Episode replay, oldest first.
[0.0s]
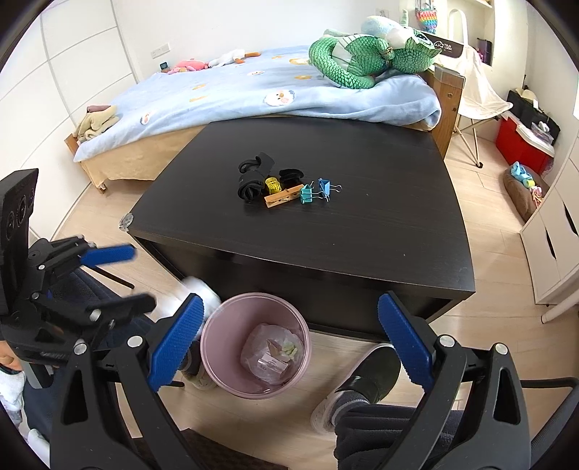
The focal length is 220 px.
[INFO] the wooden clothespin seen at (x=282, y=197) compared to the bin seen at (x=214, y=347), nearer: The wooden clothespin.
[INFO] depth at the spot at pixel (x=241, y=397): 30.2 cm.
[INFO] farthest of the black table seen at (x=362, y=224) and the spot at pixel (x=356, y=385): The spot at pixel (x=356, y=385).
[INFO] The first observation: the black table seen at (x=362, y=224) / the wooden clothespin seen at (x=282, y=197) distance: 11.6 cm.
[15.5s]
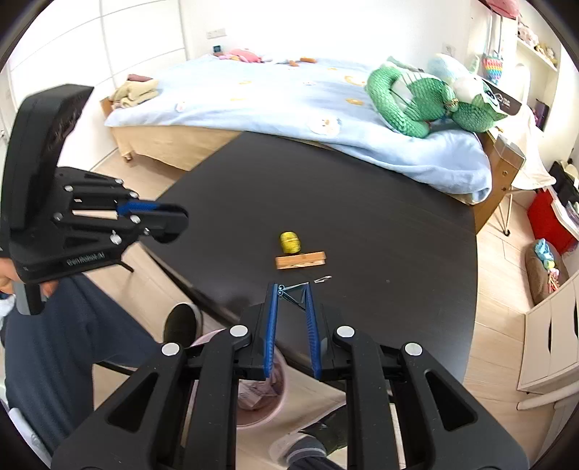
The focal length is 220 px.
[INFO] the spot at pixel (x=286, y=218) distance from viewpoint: 34.4 cm.
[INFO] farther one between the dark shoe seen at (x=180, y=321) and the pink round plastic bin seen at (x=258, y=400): The dark shoe.
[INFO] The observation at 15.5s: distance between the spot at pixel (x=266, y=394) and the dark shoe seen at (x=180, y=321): 31.4 cm.
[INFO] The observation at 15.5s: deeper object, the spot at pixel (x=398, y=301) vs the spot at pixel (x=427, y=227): The spot at pixel (x=427, y=227).
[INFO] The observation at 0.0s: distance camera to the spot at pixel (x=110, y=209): 104.9 cm.
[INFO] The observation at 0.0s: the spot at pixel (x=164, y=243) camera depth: 32.8 cm.
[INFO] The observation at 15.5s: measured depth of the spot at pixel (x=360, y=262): 29.0 cm.
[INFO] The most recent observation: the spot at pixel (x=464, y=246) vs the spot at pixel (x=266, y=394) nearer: The spot at pixel (x=464, y=246).
